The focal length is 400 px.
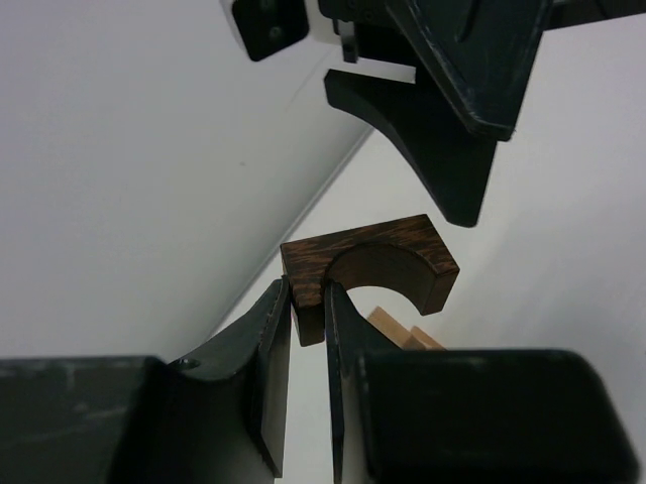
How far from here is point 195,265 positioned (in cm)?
76.5

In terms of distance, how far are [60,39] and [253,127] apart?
0.320 m

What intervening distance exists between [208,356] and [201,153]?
2.289 feet

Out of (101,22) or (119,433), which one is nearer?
(119,433)

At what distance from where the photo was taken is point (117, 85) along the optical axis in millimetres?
623

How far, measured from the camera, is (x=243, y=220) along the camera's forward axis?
0.794 meters

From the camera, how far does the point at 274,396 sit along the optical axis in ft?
0.310

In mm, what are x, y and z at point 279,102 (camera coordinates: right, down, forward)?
(-93, -274, 771)

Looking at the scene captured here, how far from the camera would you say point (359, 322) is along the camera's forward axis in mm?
101

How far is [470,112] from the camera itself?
119 mm

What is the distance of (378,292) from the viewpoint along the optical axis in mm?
533

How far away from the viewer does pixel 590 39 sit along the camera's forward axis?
1.836ft

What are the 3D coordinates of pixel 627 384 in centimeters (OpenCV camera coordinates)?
(23.7, 11.2, 30.8)

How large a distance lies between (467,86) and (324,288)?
0.079 meters

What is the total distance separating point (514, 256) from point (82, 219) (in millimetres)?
647

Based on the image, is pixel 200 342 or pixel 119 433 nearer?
pixel 119 433

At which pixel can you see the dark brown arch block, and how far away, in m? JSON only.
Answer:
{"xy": [404, 236], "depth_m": 0.149}

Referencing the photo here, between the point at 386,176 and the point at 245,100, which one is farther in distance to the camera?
the point at 245,100
